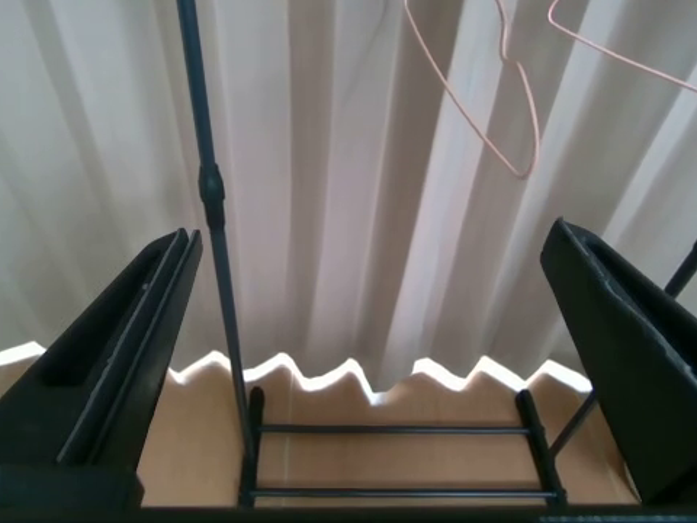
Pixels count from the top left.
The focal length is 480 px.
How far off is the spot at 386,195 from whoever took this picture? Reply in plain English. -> The spot at 386,195 sits about 977 millimetres away.
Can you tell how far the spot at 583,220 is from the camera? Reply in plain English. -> Roughly 1031 millimetres from the viewpoint.
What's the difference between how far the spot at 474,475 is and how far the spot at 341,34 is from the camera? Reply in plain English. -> Roughly 479 millimetres.
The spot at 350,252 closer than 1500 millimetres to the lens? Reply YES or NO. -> YES
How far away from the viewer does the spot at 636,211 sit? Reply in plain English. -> I'd estimate 1072 millimetres.
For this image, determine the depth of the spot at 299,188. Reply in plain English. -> It's roughly 974 millimetres from the lens.
